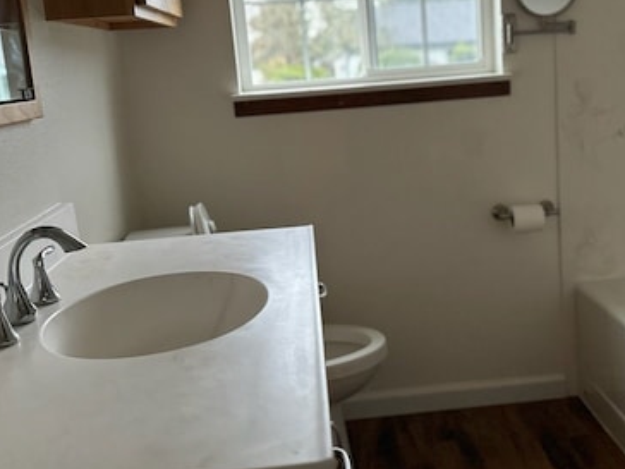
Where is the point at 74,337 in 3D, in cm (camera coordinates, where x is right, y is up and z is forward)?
(-40, -17, 136)

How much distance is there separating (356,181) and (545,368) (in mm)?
959

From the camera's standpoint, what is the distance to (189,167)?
2.51 metres

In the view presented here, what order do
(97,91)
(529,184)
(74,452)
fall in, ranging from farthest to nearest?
1. (529,184)
2. (97,91)
3. (74,452)

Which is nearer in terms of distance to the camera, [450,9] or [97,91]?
[97,91]

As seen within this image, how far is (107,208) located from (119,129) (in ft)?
1.04

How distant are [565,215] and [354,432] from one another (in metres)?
1.02

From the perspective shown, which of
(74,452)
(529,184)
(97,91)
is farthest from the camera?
(529,184)

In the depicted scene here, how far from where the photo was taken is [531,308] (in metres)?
2.64

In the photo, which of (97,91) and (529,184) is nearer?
(97,91)

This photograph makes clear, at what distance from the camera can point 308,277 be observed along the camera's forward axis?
141 cm

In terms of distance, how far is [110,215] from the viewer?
2192mm

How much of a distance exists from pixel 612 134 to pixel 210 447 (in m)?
2.08

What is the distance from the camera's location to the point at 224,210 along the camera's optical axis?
2.54 m

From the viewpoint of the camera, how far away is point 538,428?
2.51m

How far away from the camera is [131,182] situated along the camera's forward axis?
2461 millimetres

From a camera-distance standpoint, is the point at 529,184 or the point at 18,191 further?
the point at 529,184

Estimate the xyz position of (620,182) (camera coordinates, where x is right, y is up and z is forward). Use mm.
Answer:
(1047, 174, 2526)

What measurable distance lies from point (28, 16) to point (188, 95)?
88 centimetres

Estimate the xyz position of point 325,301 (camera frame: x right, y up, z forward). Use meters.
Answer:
(0.05, -0.23, 2.62)

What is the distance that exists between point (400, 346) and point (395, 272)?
264 mm

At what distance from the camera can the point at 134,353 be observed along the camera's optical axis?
1446mm

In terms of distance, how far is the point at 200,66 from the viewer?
2.45m
